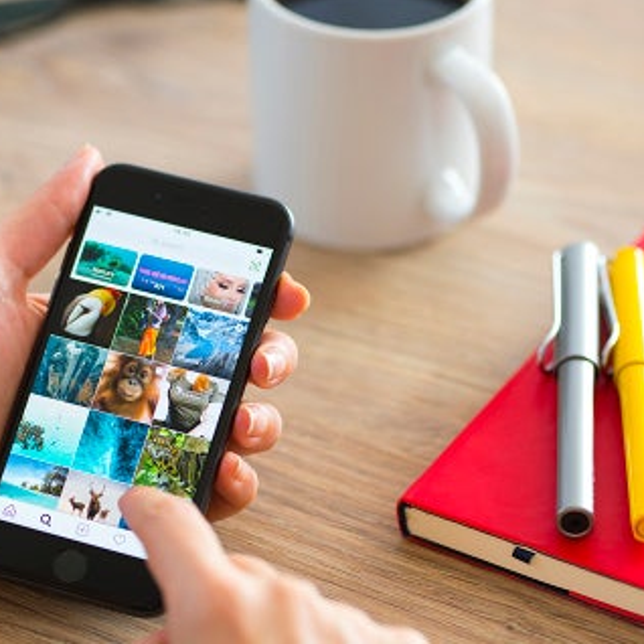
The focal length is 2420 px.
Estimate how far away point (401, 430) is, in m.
0.84
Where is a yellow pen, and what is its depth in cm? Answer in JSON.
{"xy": [638, 391], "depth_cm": 79.2}
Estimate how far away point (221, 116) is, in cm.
100.5
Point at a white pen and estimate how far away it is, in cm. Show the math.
Position in the image: (578, 377)
Edges: (574, 537), (582, 242)
Span in pixels = sqrt((582 - 574)**2 + (537 - 242)**2) = 295 px
Actual span ~ 9.9 cm
Depth = focal length * actual span / span in pixels = 2420 * 9.9 / 295 = 81.2 cm
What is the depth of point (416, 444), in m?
0.83
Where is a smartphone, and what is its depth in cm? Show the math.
Position in the image: (128, 379)
Edges: (43, 586), (209, 185)
Span in pixels = sqrt((209 - 43)**2 + (586 - 185)**2) = 434 px
Actual span ~ 14.2 cm
Depth = focal length * actual span / span in pixels = 2420 * 14.2 / 434 = 79.2 cm
